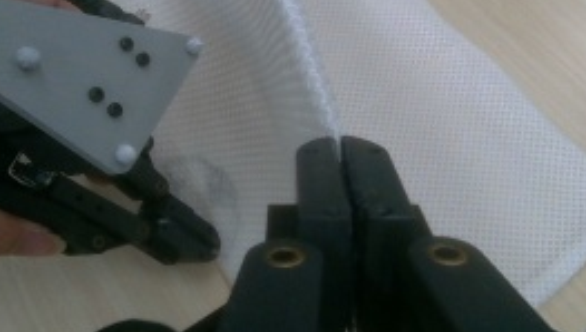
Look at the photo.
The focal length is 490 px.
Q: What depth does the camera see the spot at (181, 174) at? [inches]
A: 9.7
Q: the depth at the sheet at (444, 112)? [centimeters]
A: 30.1
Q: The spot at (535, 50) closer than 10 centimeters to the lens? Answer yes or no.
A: no
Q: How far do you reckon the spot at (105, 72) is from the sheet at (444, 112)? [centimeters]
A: 21.7
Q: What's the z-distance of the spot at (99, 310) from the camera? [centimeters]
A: 25.0
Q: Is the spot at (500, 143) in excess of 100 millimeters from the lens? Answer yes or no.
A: yes
